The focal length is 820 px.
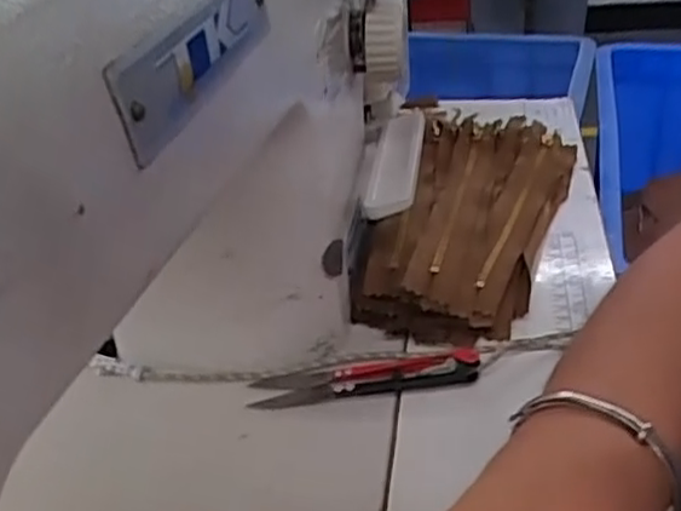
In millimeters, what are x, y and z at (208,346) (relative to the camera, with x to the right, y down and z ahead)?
(-62, 43, 390)

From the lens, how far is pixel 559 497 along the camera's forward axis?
0.243 meters

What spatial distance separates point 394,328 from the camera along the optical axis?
407mm

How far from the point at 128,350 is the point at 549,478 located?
22.2cm

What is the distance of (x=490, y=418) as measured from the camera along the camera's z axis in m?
0.361

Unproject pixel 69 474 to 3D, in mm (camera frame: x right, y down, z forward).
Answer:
(-111, 90, 342)

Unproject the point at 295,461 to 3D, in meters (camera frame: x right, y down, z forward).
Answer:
(-0.019, 0.088, 0.348)

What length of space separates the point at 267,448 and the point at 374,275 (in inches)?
4.13

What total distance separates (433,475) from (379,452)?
2.5 cm

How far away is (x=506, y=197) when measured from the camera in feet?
1.620

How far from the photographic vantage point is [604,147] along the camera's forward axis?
27.75 inches

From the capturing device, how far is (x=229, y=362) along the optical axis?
1.288 ft

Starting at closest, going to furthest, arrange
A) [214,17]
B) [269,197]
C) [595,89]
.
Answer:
1. [214,17]
2. [269,197]
3. [595,89]

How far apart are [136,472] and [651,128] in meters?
0.731

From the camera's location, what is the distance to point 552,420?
0.896 ft

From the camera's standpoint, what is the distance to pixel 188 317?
385mm

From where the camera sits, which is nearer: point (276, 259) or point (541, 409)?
point (541, 409)

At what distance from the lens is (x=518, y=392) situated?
0.373 meters

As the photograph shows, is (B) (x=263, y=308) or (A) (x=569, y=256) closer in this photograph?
(B) (x=263, y=308)

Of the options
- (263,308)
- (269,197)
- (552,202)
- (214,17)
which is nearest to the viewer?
(214,17)

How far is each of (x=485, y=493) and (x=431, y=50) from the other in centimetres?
85.6

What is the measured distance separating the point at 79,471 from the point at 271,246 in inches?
4.82

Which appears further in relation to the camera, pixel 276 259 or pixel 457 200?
pixel 457 200
